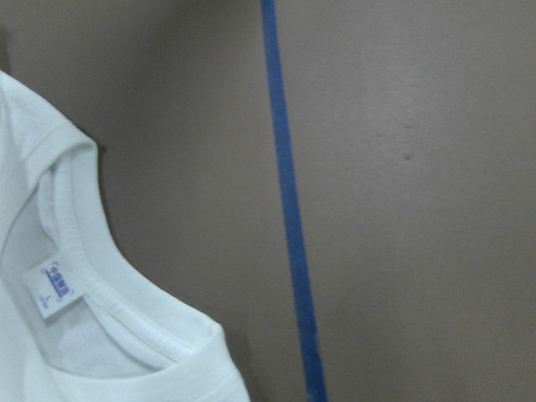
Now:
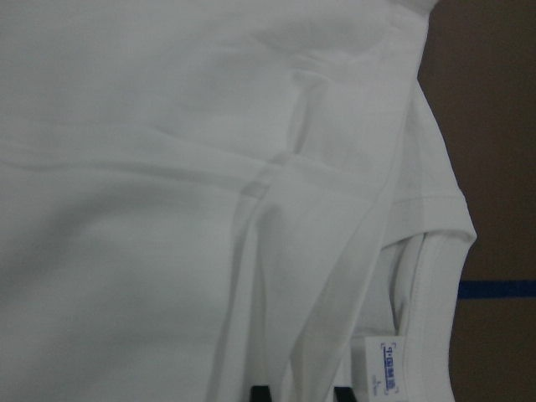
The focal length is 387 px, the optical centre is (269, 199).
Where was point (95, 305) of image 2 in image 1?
out of view
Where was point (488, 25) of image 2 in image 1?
out of view
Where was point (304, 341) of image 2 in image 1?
out of view
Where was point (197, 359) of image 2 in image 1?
out of view
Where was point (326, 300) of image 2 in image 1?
out of view
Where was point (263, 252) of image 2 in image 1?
out of view
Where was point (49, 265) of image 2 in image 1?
out of view
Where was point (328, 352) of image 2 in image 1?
out of view
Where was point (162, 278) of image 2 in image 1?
out of view
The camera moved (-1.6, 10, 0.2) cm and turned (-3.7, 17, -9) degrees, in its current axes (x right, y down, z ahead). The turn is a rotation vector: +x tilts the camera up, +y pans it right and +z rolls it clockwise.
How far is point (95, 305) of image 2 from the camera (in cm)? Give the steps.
In image 1: out of view, so can't triangulate
Depth by eye ≈ 16.3 cm
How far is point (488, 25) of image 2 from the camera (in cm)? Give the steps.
In image 1: out of view, so can't triangulate
Depth by eye ≈ 27.7 cm
